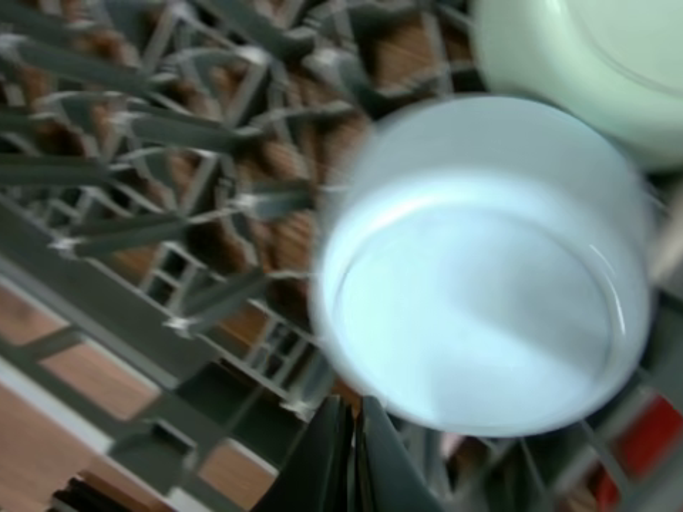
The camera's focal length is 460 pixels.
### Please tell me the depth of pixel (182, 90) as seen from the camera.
roughly 9 inches

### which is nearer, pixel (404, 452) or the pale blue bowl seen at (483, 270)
pixel (404, 452)

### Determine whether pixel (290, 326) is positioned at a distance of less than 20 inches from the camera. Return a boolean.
true

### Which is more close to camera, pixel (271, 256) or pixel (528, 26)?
pixel (528, 26)

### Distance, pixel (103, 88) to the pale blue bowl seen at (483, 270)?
roughly 8 inches

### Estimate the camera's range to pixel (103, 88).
roughly 9 inches

